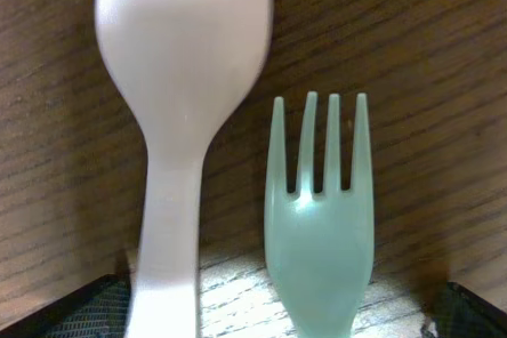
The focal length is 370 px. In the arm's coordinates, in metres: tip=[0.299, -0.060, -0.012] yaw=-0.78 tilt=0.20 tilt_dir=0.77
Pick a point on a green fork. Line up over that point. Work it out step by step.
Green fork: pixel (316, 232)
Where the gripper would land: (278, 304)
Offset right in the image ≈ 0.009 m
Offset up in the image ≈ 0.023 m
Image right, in the arm's axes = (cos(yaw), sin(yaw)) = (cos(-0.78), sin(-0.78)) = (0.711, -0.703)
Image up, in the arm's axes = (-sin(yaw), cos(yaw)) = (0.703, 0.711)
Move = offset right × image right + offset up × image up = 0.009 × (0.711, -0.703) + 0.023 × (0.703, 0.711) = (0.023, 0.010) m
Target = tip + move = (0.299, -0.060) + (0.023, 0.010) = (0.322, -0.050) m
Length of the move = √(0.023² + 0.010²) = 0.025 m
Lined up already (within 0.02 m)? 0.025 ≥ 0.02, so no
